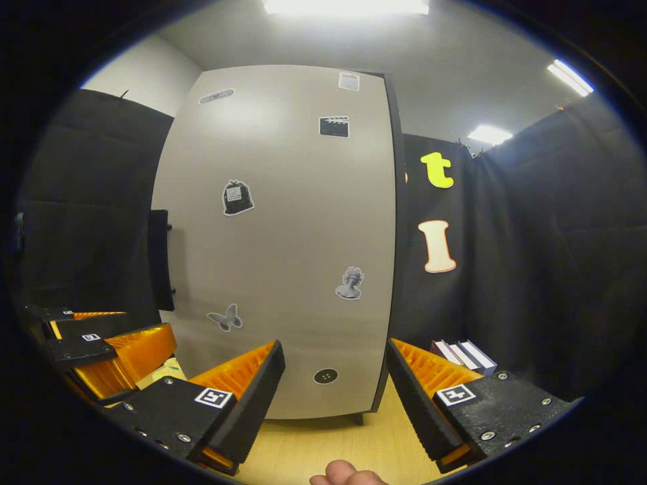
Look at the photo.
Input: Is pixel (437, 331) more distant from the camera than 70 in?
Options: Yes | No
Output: No
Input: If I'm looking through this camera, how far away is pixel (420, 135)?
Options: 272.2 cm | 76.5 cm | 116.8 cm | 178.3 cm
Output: 116.8 cm
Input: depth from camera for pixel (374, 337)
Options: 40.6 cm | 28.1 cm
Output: 28.1 cm
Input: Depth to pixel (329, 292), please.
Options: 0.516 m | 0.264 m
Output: 0.264 m
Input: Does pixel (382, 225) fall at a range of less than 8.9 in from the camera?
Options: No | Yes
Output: No
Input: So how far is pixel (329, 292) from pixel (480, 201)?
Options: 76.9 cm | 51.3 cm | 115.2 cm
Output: 115.2 cm
